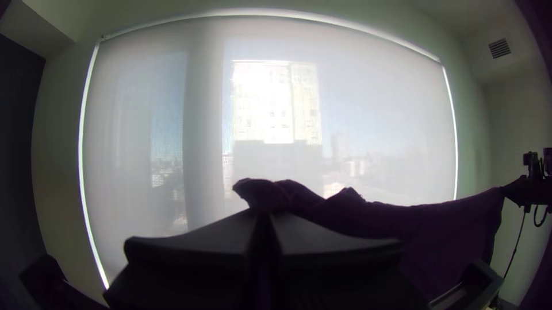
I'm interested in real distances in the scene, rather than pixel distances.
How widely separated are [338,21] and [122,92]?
0.89 m

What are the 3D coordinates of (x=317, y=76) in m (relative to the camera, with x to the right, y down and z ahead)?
(0.193, -0.286, 0.628)

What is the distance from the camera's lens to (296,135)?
627 mm

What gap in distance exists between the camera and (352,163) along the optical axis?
2.127 feet

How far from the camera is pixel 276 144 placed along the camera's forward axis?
2.043ft

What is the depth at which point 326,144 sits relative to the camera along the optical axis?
63.7cm

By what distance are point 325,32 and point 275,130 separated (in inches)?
17.60

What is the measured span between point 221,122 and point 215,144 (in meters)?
0.07

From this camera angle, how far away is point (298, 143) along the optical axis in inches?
24.75

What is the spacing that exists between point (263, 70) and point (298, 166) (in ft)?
1.11

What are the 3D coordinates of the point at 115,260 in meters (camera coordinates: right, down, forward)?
(-0.610, 0.425, 0.572)

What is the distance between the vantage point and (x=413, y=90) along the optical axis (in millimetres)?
672

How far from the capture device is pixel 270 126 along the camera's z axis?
61.9cm

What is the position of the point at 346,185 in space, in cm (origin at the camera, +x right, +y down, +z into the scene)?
(29.6, 9.2, 64.9)

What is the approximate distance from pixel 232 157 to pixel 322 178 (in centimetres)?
30.4

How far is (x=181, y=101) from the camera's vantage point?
59.3 cm

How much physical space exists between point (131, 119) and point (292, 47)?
62.2 cm

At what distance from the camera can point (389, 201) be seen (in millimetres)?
671
